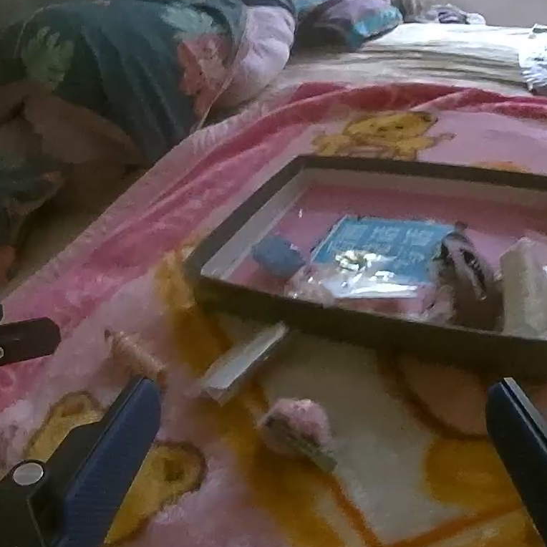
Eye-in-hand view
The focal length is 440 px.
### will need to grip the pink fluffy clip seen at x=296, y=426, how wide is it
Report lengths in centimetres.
4.0

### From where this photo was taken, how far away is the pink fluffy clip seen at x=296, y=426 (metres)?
0.229

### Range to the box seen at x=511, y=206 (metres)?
0.415

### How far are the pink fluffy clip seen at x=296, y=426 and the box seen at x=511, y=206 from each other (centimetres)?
31.4

